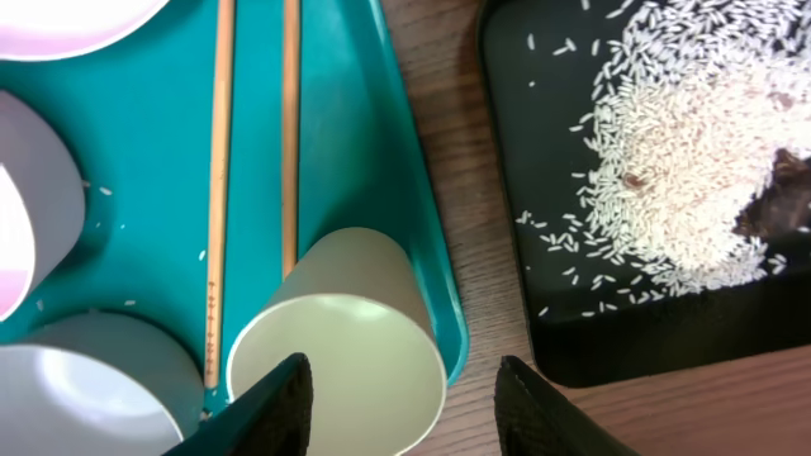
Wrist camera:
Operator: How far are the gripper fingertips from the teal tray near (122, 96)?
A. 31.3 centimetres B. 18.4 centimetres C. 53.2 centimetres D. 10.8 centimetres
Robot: B.
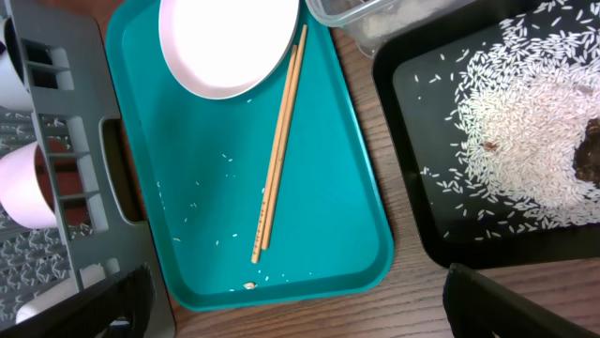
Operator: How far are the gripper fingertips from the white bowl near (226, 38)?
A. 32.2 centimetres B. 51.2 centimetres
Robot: A.
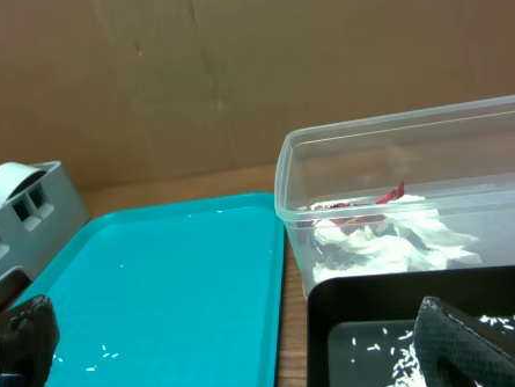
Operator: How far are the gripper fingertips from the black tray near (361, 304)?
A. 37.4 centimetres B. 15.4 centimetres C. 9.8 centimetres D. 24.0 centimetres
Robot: D.
